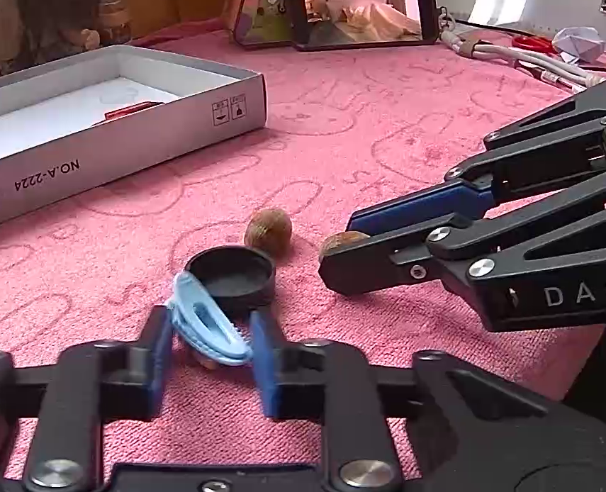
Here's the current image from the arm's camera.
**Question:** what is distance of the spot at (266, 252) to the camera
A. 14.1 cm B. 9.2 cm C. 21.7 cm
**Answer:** C. 21.7 cm

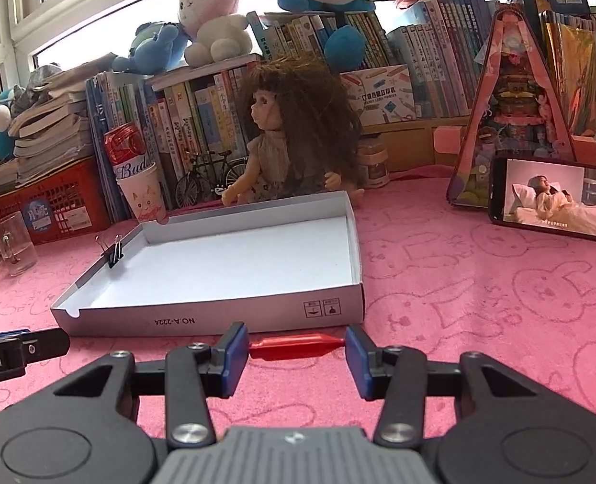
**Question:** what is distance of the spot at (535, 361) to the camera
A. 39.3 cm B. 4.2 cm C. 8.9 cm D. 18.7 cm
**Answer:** D. 18.7 cm

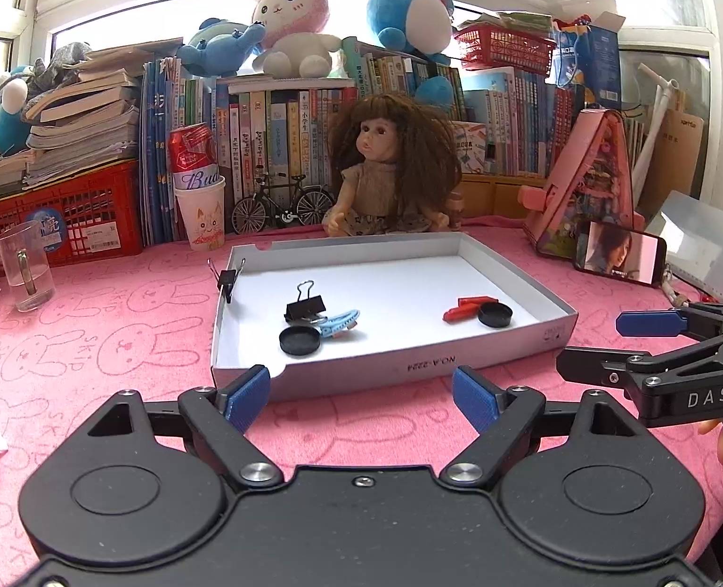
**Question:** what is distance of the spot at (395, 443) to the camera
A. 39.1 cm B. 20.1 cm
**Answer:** B. 20.1 cm

